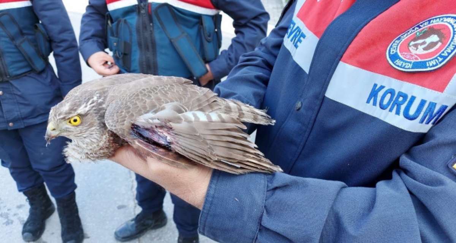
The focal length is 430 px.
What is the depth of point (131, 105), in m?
0.948
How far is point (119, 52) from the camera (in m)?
1.519
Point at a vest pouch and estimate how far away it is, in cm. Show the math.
Location: (180, 40)
Opposite edges: (159, 5), (202, 75)
Size in pixels = √((202 − 159)² + (75 − 5)²) = 82 px
Physical size ≈ 28.0 cm
Distance = focal length × physical size / size in pixels = 430 × 28.0 / 82 = 146.8 cm
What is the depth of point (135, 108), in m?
0.941
